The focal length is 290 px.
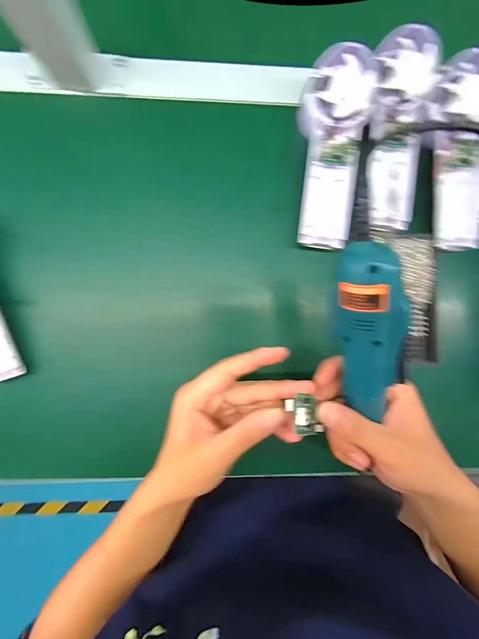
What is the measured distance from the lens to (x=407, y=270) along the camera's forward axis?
0.297 m

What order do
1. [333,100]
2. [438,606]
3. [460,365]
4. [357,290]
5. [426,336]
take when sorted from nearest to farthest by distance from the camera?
[357,290], [438,606], [333,100], [426,336], [460,365]

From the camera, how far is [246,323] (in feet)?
1.864

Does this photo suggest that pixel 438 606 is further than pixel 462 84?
No

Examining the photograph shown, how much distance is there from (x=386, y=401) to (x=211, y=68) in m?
0.362

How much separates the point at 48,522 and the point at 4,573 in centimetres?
21.9

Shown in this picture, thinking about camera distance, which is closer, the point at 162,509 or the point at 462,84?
the point at 162,509

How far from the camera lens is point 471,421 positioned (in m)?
0.401

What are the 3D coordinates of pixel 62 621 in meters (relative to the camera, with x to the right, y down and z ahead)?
(-0.156, 0.266, 0.252)

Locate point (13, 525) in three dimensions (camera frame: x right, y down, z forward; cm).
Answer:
(-96.4, 87.9, 122.2)

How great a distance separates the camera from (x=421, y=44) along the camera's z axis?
0.265 meters

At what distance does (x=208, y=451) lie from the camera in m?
0.212

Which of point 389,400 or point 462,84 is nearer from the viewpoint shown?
point 389,400

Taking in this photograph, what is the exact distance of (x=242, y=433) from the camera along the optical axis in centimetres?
21.5

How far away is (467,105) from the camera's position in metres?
0.275

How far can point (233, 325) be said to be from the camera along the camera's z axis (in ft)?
1.872

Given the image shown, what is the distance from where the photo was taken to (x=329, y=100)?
0.878ft

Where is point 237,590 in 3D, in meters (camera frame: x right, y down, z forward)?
(-0.001, 0.231, 0.244)

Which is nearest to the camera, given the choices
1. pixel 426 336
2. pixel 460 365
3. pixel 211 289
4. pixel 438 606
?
pixel 438 606

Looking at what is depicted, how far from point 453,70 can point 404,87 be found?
45 millimetres

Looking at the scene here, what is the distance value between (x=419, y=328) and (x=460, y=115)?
21.2cm

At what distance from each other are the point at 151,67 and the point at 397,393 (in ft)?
1.304

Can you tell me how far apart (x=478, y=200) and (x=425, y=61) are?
0.141m
